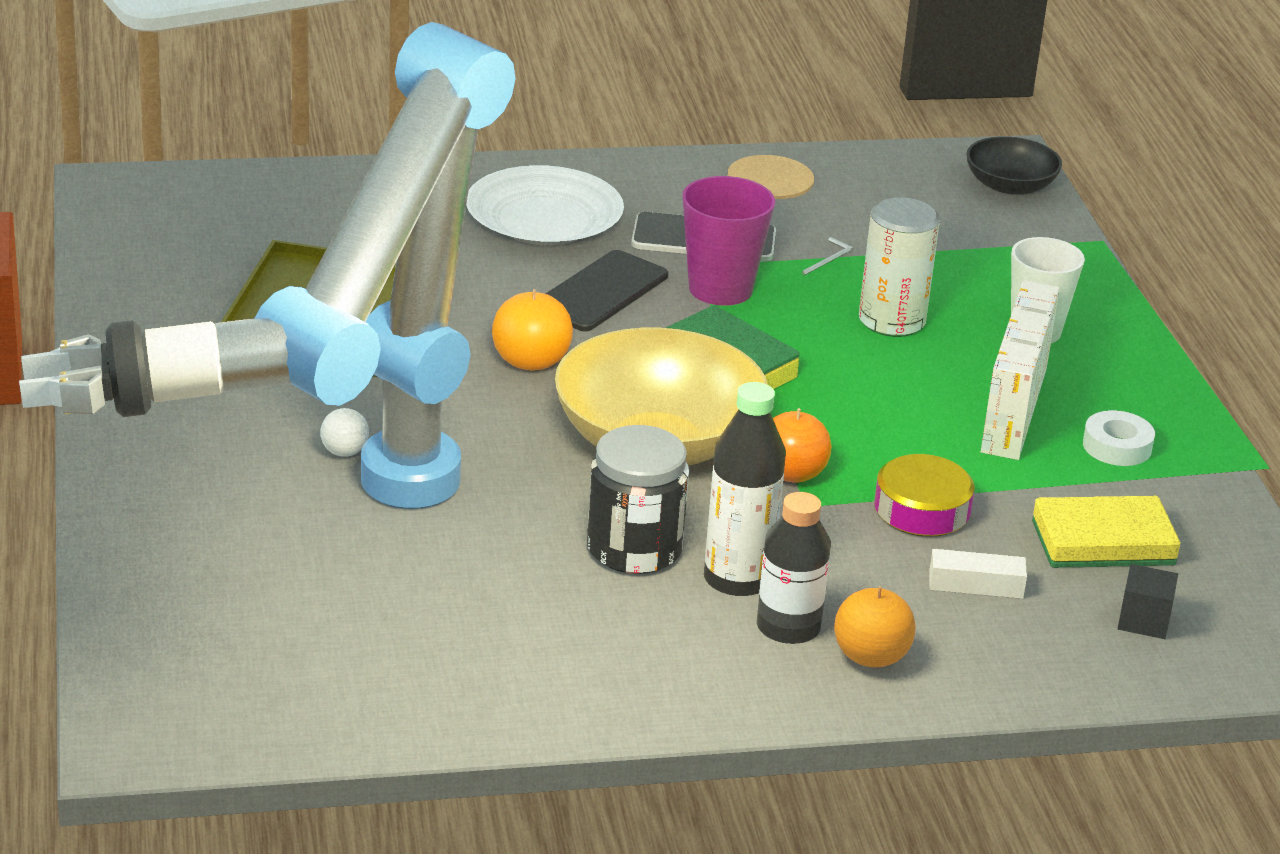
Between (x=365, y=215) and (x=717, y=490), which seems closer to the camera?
(x=365, y=215)

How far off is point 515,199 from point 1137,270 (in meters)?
1.701

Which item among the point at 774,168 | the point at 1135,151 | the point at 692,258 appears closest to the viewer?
the point at 692,258

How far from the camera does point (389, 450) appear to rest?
7.813 ft

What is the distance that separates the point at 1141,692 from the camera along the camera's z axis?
2.235 metres

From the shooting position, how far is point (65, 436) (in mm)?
2450

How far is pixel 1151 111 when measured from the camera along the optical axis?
15.652ft

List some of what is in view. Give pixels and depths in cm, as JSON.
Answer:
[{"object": "hex key", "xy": [830, 258], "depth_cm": 279.3}, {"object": "sponge", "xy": [1105, 531], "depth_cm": 238.0}]

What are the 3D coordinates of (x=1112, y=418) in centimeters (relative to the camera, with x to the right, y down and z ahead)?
(43.5, -0.8, 254.4)

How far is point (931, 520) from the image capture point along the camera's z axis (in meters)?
2.386

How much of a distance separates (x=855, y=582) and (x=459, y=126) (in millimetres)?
513

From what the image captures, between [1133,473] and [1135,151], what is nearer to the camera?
[1133,473]

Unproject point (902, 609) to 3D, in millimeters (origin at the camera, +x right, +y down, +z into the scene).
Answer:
(211, 146, 2217)

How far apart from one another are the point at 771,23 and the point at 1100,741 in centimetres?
294.3

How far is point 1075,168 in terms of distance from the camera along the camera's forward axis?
180.08 inches

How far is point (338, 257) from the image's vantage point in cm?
207.2

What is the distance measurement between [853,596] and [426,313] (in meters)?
0.427

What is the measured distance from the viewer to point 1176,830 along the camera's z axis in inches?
125.75
